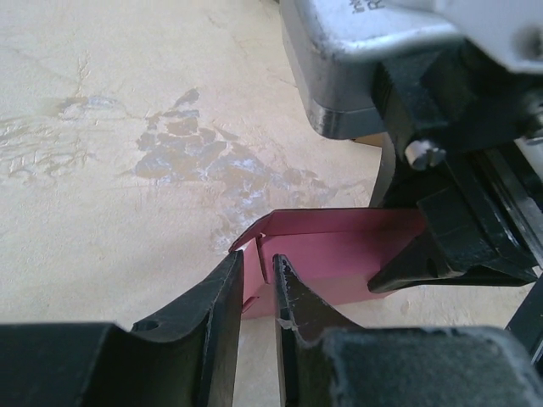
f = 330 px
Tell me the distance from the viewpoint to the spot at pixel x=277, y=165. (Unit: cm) 30.0 cm
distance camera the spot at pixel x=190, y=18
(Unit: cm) 38.0 cm
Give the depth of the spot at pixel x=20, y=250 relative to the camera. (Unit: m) 0.197 m
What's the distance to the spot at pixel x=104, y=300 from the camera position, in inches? 7.7 in
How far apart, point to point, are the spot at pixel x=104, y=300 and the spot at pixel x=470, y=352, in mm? 209 mm
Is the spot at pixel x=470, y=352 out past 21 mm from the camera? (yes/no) yes
